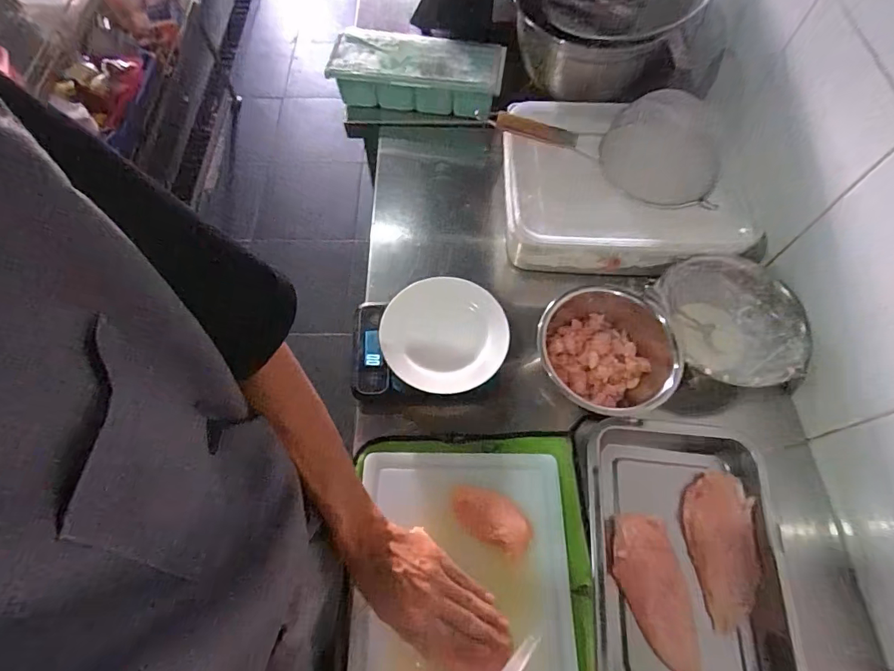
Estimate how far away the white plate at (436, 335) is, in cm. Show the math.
Edges: (378, 335), (510, 335)
Real size ≈ 17.6 cm
Apparent size = 510 - 378 = 132 px
Focal length ≈ 460 px
Distance from the camera = focal length × real size / apparent size = 460 × 17.6 / 132 = 61.3 cm
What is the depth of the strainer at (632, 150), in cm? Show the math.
Edges: (499, 130), (703, 102)
Real size ≈ 30.4 cm
Apparent size = √((703 - 499)² + (130 - 102)²) = 206 px
Distance from the camera = focal length × real size / apparent size = 460 × 30.4 / 206 = 67.9 cm
